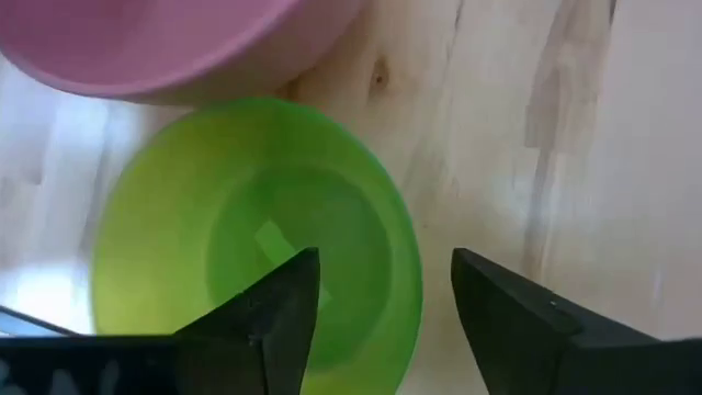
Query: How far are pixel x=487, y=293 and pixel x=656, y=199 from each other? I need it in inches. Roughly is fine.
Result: Around 4 inches.
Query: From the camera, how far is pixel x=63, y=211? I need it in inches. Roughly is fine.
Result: 8 inches, roughly.
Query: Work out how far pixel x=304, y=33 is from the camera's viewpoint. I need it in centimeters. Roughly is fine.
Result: Looks like 10 centimeters.
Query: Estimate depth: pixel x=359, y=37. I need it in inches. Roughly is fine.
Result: Around 6 inches.
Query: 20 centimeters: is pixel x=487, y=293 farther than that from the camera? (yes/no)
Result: no
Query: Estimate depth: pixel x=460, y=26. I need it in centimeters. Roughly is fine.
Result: It's about 15 centimeters away.
